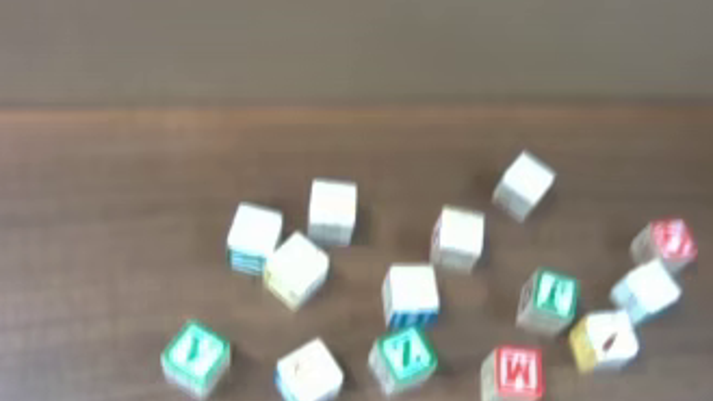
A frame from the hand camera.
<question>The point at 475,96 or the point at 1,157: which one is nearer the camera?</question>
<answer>The point at 1,157</answer>
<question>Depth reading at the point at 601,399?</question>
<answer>Approx. 45.6 cm</answer>
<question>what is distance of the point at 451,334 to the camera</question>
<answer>Approx. 46.7 cm</answer>
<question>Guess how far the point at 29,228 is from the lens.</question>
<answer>Approx. 46.7 cm</answer>
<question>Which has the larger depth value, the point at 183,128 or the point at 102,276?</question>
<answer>The point at 183,128</answer>
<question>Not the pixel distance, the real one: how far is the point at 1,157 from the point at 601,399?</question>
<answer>Approx. 44.0 cm</answer>
